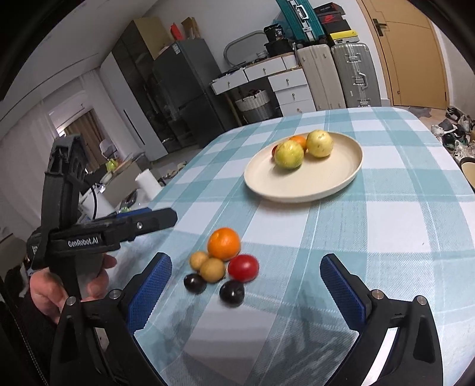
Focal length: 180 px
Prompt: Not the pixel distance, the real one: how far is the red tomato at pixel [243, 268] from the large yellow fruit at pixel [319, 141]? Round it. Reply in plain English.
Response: A straight line from the red tomato at pixel [243, 268] to the large yellow fruit at pixel [319, 141] would be 22 centimetres long.

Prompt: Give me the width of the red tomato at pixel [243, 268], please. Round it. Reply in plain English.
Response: The width across the red tomato at pixel [243, 268] works out to 3 centimetres.

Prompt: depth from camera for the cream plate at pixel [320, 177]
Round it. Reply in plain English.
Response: In this image, the depth of the cream plate at pixel [320, 177] is roughly 25 centimetres.

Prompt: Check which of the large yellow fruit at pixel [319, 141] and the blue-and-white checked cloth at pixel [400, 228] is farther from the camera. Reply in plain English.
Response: In this photo, of the large yellow fruit at pixel [319, 141] and the blue-and-white checked cloth at pixel [400, 228], the more distant one is the large yellow fruit.

